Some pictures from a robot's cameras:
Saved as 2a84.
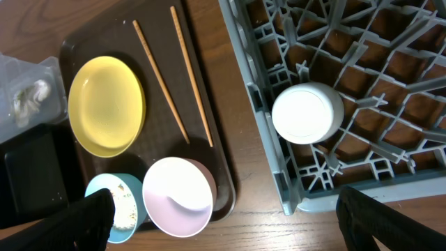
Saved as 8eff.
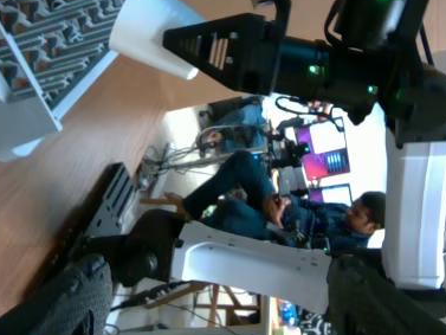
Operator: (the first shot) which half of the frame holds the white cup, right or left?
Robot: right
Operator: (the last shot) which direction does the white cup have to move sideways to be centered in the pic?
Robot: right
